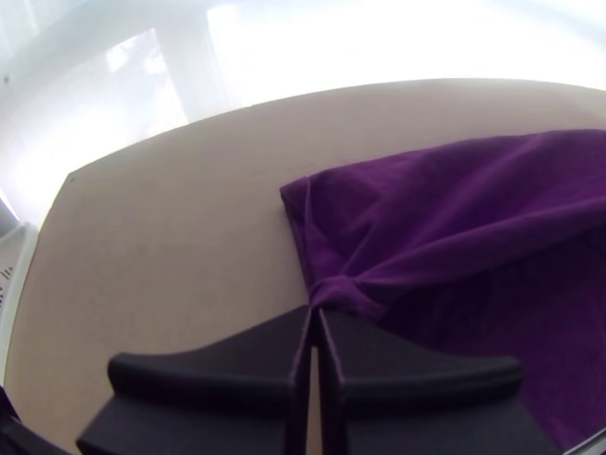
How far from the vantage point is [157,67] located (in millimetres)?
379

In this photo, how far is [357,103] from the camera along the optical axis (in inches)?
12.07

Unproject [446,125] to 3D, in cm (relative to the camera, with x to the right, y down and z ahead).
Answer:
(14.2, -10.4, 26.3)

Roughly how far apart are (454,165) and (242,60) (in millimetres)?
372

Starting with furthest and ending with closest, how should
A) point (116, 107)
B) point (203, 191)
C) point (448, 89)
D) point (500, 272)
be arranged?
1. point (116, 107)
2. point (448, 89)
3. point (203, 191)
4. point (500, 272)

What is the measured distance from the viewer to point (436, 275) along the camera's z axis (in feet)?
0.418

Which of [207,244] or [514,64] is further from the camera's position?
[514,64]

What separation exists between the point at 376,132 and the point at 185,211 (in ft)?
0.602

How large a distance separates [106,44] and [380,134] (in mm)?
434

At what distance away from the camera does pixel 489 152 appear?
0.174 m

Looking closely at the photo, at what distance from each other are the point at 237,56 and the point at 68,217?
1.076 feet

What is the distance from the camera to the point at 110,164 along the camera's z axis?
12.25 inches

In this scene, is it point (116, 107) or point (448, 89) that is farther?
point (116, 107)

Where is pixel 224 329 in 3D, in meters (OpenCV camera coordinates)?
(-0.045, 0.057, 0.158)

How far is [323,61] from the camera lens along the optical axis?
0.426 metres

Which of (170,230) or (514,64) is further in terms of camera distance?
(514,64)

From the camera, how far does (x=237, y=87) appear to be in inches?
17.08

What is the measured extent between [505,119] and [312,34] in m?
0.304

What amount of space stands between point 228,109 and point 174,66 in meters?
0.119

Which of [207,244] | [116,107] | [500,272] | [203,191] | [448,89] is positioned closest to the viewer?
[500,272]

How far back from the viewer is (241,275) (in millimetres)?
181

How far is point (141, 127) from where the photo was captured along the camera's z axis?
1.441 ft

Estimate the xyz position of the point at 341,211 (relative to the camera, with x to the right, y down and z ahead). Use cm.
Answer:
(2.3, -1.0, 17.5)
